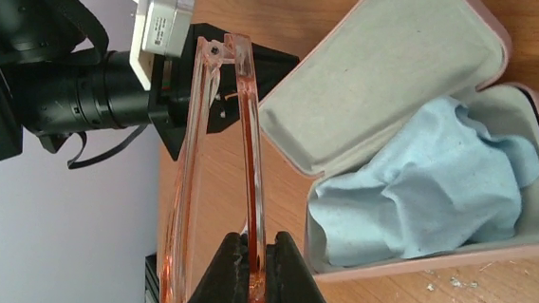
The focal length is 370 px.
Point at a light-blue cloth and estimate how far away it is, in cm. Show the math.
Location: (437, 190)
Edge pixels: (411, 118), (438, 251)
Span in pixels = √((438 − 411)² + (251 − 118)²) = 136 px
True span ≈ 6.4 cm
Depth = focal length × true span ÷ span in pixels = 370 × 6.4 ÷ 136 = 17.4 cm
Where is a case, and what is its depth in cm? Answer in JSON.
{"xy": [418, 41], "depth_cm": 18.5}
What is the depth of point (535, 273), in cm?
16.3
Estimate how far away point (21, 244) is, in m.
0.659
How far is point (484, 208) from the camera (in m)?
0.159
